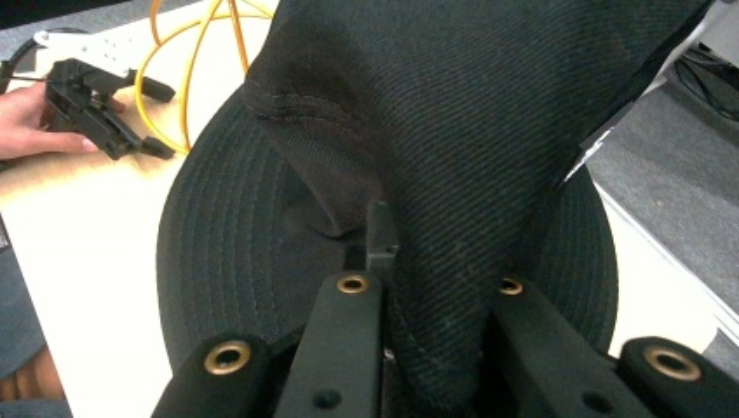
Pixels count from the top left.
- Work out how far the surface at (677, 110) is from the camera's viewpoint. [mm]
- Maybe 1523 millimetres.
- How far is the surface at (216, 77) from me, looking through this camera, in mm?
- That's 537 millimetres.
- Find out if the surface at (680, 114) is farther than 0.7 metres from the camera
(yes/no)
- yes
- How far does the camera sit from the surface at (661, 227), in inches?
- 48.9 inches.
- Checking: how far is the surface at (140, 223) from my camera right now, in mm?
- I'd say 427 millimetres.
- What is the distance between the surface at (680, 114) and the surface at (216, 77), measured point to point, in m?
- Looks like 1.777 metres.
